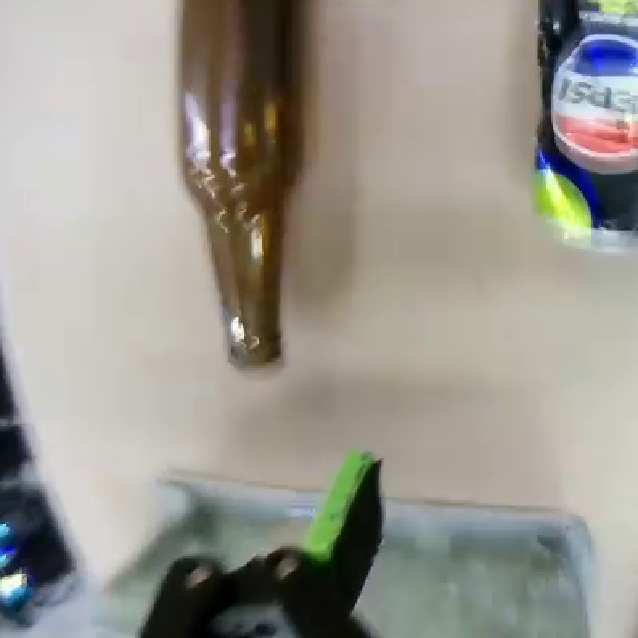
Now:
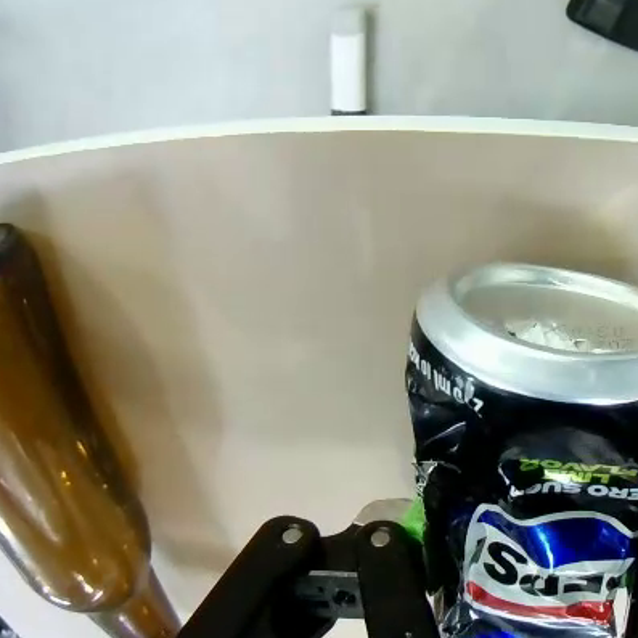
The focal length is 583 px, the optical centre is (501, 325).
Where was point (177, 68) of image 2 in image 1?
hidden
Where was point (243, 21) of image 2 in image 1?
hidden
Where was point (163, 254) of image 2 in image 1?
out of view
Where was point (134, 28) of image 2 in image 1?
hidden
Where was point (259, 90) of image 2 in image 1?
hidden
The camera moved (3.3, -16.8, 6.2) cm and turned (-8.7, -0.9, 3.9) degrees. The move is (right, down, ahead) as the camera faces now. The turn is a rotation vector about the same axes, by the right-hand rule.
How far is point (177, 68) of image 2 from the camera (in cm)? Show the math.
Same point in image 1: hidden, so can't triangulate
Estimated depth ~ 80.0 cm
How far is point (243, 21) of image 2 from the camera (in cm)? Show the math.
Same point in image 1: hidden, so can't triangulate
Estimated depth ~ 77.0 cm
